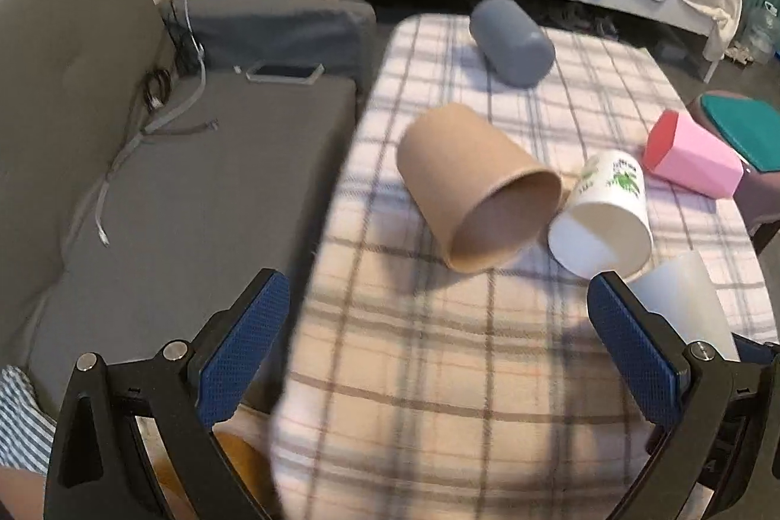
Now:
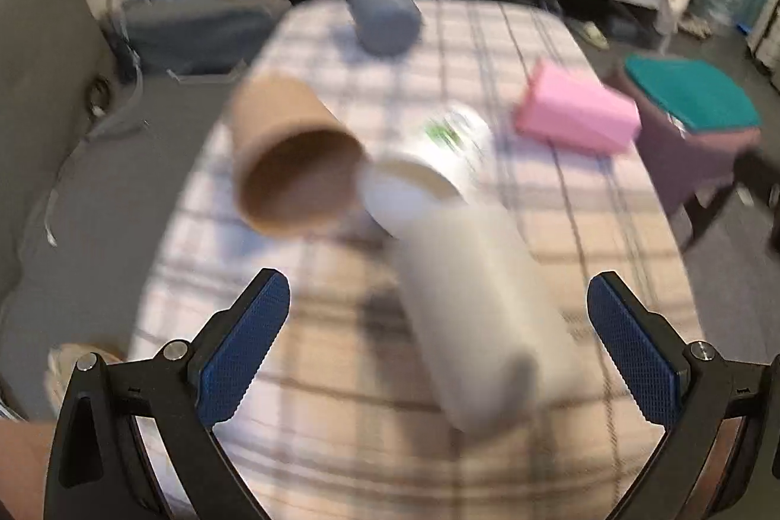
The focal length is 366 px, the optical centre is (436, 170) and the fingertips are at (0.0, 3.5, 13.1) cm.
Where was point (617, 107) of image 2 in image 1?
[728, 156]
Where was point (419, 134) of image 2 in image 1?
[610, 181]
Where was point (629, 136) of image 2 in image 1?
[735, 183]
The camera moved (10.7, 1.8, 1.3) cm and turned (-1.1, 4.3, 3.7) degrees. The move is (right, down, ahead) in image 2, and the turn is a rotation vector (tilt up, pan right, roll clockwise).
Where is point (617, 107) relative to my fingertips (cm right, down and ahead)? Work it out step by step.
In image 1: (728, 156)
Lens distortion: too large to triangulate
Depth by eye ~ 27.2 cm
Right of the camera ~ 15.0 cm
Down from the camera ~ -5.2 cm
Offset = (right, down, depth) - fingertips = (15.0, -5.2, 27.2) - (0.0, 3.5, 13.1) = (15.0, -8.7, 14.1) cm
Is that point where the fingertips would close? no
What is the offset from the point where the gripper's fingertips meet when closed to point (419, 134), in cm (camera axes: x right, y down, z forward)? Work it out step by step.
In image 1: (610, 181)
Lens distortion: too large to triangulate
Depth by eye ~ 22.0 cm
Right of the camera = (x - centre x) * depth / focal length = (419 - 436) * 22.0 / 366 = -1.0 cm
Down from the camera = (y - centre y) * depth / focal length = (134 - 170) * 22.0 / 366 = -2.2 cm
Offset = (right, down, depth) - fingertips = (-1.0, -2.2, 22.0) - (0.0, 3.5, 13.1) = (-1.0, -5.7, 8.9) cm
Is that point where the fingertips would close? no
